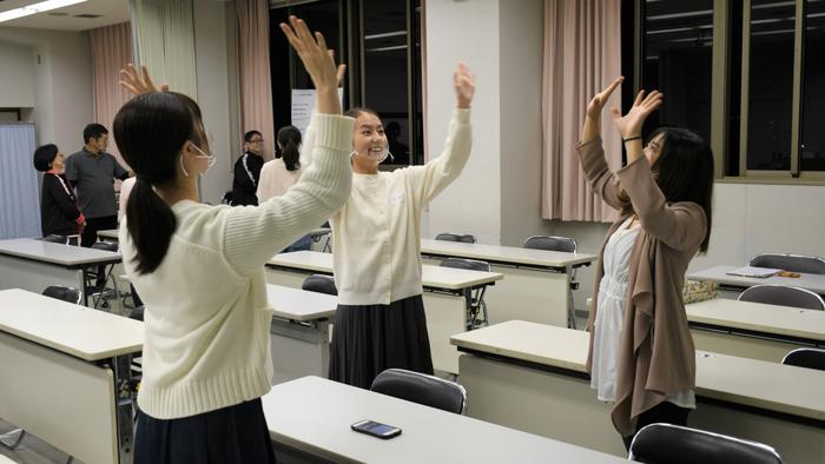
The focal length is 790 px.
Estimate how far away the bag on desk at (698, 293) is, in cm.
404.3
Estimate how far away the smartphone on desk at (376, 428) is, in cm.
216.3
